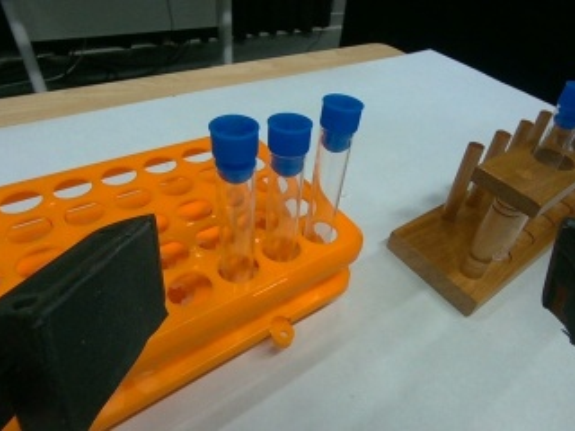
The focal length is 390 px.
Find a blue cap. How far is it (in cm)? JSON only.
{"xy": [232, 128], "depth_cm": 13.0}
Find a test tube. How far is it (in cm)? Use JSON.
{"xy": [340, 106], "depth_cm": 15.1}
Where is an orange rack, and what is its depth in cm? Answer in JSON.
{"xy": [8, 227], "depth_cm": 17.2}
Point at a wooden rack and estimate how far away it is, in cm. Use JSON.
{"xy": [502, 239], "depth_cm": 20.8}
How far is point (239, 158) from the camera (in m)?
0.129
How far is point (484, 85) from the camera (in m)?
0.513
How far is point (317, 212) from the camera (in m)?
0.182
